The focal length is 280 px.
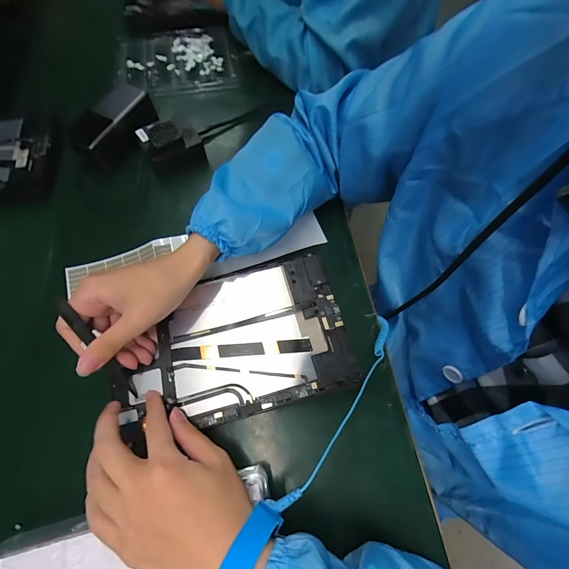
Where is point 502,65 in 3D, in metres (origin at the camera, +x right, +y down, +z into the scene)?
(0.133, -0.134, 0.172)

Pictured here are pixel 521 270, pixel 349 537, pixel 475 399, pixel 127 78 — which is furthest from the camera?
pixel 127 78

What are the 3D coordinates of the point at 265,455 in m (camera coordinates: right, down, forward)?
(-0.018, 0.164, 0.269)

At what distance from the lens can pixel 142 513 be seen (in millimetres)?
187

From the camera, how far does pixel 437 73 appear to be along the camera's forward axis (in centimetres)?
20.8

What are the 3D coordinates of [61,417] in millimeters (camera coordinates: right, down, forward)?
(-260, 155, 330)

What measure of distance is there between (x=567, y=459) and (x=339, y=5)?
0.532 m

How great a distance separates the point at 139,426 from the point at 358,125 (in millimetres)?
350

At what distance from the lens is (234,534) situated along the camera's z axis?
0.193 meters

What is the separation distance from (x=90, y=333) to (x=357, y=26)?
1.643ft

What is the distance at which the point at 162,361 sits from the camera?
0.283 meters

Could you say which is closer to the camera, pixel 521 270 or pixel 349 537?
pixel 521 270

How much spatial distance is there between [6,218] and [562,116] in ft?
1.853

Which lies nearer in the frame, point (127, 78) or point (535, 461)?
point (535, 461)

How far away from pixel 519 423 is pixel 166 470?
0.237m

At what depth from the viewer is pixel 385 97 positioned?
250mm

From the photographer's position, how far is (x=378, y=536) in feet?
0.798

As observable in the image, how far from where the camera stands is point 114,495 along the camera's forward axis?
7.63 inches

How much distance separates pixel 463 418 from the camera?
12.09 inches

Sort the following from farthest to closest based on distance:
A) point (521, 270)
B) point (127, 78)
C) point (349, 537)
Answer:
point (127, 78) > point (349, 537) > point (521, 270)

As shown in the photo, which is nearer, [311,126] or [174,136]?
[311,126]

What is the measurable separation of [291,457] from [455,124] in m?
0.311

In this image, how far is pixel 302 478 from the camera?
25.8 cm
